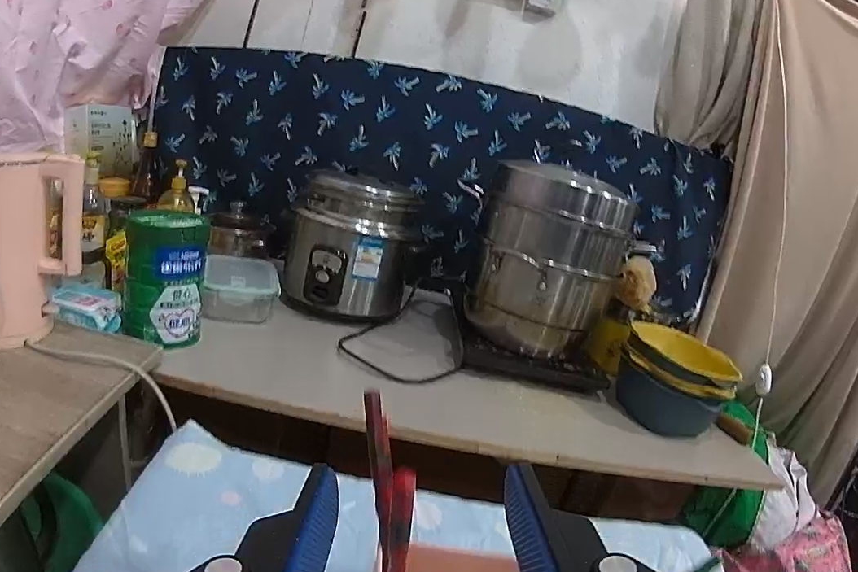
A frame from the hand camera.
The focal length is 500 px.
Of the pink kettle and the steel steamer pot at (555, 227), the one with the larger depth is the steel steamer pot.
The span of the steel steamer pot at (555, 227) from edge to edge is 25.4 cm.
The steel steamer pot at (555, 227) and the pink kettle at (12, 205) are 77.6 cm apart.
